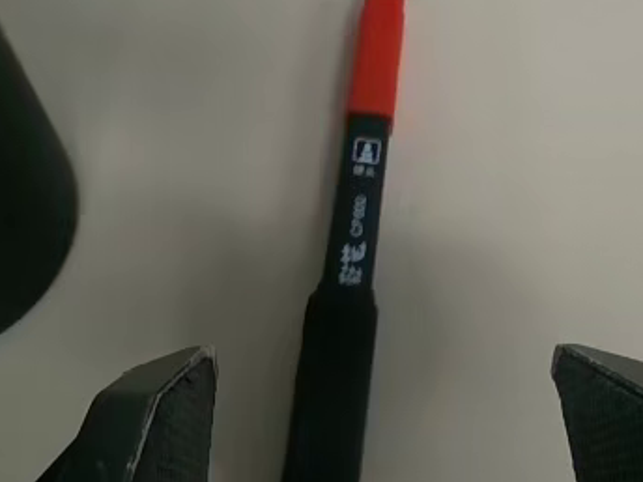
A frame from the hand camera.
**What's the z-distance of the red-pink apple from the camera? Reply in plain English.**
I can't answer that: there isn't a red-pink apple in the photo.

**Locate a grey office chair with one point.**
I don't see the grey office chair anywhere in the frame.

